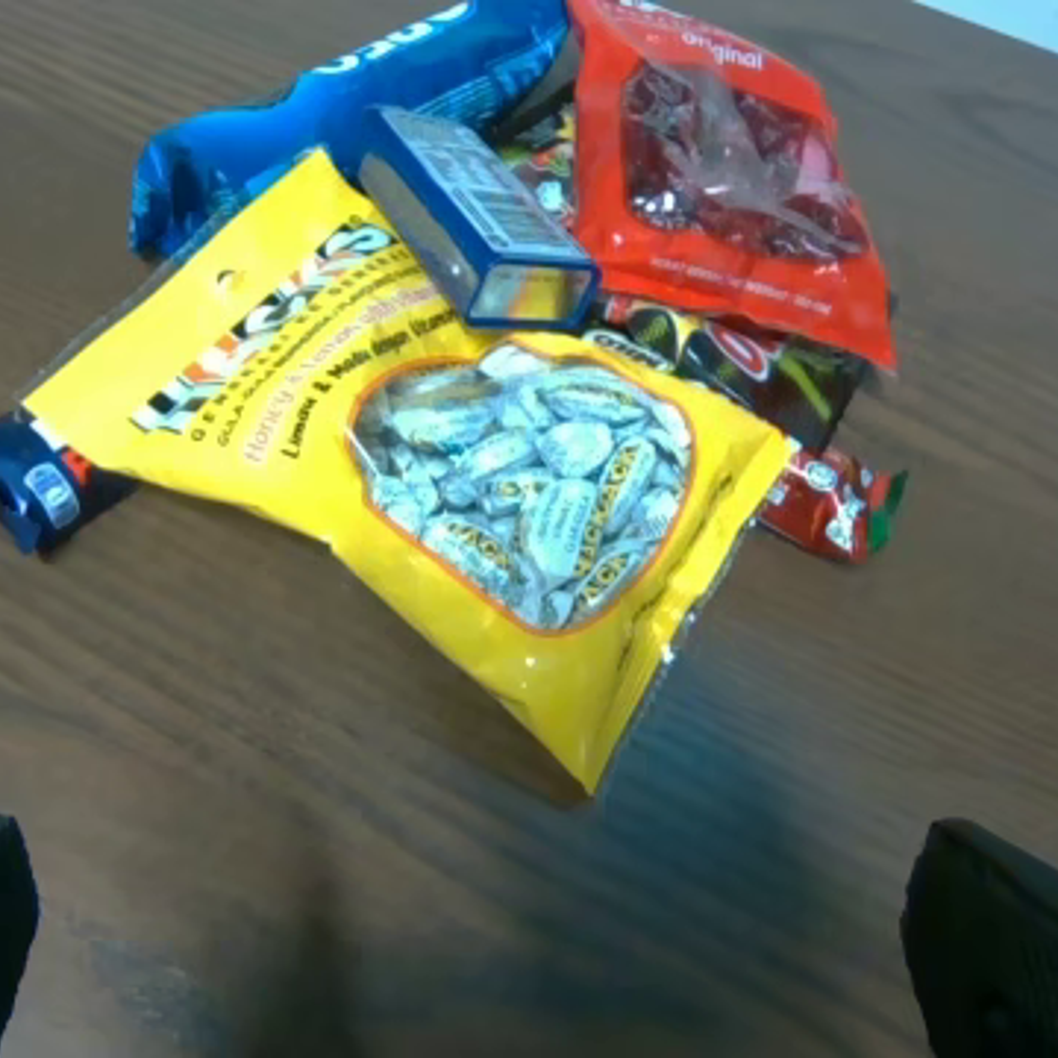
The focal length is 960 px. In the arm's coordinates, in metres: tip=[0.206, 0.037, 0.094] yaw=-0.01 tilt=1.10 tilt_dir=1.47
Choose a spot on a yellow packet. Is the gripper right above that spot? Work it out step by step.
Yellow packet: pixel (524, 480)
Going straight down, the gripper lands at: (353, 1038)
Gap right in the picture ≈ 0.029 m
Gap up in the picture ≈ 0.113 m
Picture right, in the arm's axes = (cos(yaw), sin(yaw)) = (cos(-0.01), sin(-0.01)) = (1.000, -0.010)
Picture up, in the arm's axes = (-sin(yaw), cos(yaw)) = (0.010, 1.000)
Move = gap right × picture right + gap up × picture up = 0.029 × (1.000, -0.010) + 0.113 × (0.010, 1.000) = (0.030, 0.113) m
Goal = tip + move = (0.206, 0.037) + (0.030, 0.113) = (0.236, 0.150) m
Distance to move = √(0.030² + 0.113²) = 0.117 m
Lined up (within 0.02 m)? 0.117 ≥ 0.02, so no
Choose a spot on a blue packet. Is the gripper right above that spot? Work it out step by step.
Blue packet: pixel (459, 63)
Going straight down, the gripper lands at: (353, 1038)
Gap right in the picture ≈ 0.009 m
Gap up in the picture ≈ 0.271 m
Picture right, in the arm's axes = (cos(yaw), sin(yaw)) = (cos(-0.01), sin(-0.01)) = (1.000, -0.010)
Picture up, in the arm's axes = (-sin(yaw), cos(yaw)) = (0.010, 1.000)
Move = gap right × picture right + gap up × picture up = 0.009 × (1.000, -0.010) + 0.271 × (0.010, 1.000) = (0.012, 0.271) m
Goal = tip + move = (0.206, 0.037) + (0.012, 0.271) = (0.218, 0.308) m
Distance to move = √(0.012² + 0.271²) = 0.271 m
Lined up (within 0.02 m)? 0.271 ≥ 0.02, so no
